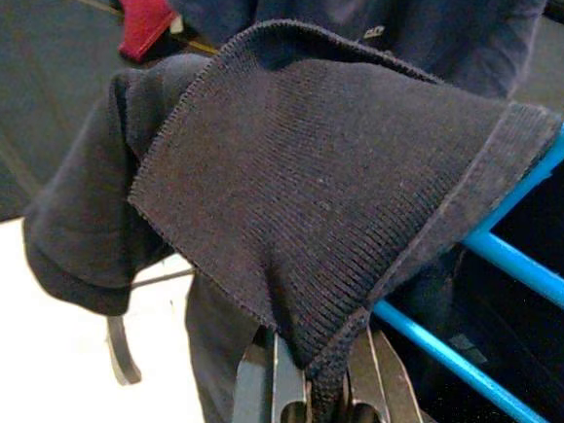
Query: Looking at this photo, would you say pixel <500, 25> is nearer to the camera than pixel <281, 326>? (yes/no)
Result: No
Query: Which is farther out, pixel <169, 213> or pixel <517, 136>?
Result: Pixel <169, 213>
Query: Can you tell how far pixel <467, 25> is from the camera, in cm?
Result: About 43cm
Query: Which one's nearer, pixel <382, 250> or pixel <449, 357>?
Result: Pixel <382, 250>
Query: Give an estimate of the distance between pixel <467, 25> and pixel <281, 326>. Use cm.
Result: About 46cm
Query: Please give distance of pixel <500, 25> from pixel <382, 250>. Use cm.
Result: About 46cm
